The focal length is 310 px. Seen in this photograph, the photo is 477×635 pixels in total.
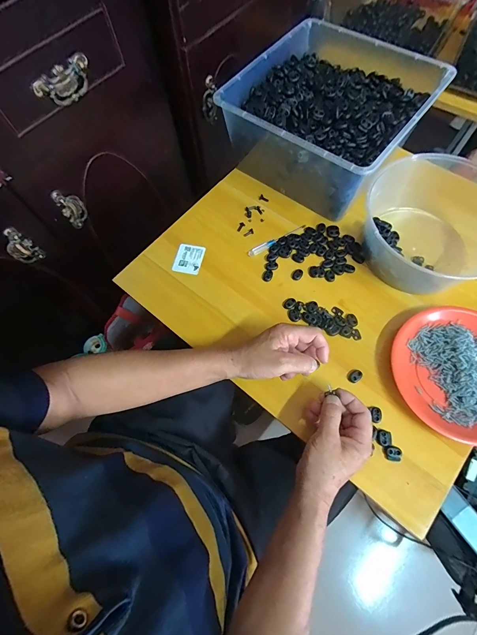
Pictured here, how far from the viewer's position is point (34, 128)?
0.437 metres

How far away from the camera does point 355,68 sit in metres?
0.615

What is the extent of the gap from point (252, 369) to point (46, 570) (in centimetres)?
25.8

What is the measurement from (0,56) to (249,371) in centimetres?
48.3

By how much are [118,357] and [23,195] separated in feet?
1.069

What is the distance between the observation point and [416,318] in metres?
0.475

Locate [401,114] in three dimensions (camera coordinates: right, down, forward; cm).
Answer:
(28.7, -35.7, 53.8)

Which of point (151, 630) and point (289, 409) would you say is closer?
point (151, 630)

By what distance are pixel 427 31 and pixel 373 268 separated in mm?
791

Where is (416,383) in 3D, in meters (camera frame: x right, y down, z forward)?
(0.265, 0.098, 0.456)

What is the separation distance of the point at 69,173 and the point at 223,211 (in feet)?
0.886

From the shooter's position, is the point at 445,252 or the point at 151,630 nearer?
the point at 151,630

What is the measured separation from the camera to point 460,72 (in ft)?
2.243

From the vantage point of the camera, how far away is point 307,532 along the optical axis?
1.106 feet

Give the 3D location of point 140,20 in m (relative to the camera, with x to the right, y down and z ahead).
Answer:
(-0.160, -0.486, 0.502)

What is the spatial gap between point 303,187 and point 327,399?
414mm

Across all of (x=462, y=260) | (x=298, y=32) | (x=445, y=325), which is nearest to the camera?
(x=445, y=325)

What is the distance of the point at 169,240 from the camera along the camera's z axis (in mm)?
571

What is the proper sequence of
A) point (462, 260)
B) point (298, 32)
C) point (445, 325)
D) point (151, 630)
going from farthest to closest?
point (298, 32)
point (462, 260)
point (445, 325)
point (151, 630)

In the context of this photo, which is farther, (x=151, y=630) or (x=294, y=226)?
(x=294, y=226)

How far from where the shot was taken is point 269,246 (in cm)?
55.8

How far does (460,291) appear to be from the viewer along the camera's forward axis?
1.721 ft

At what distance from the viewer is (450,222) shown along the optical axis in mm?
535
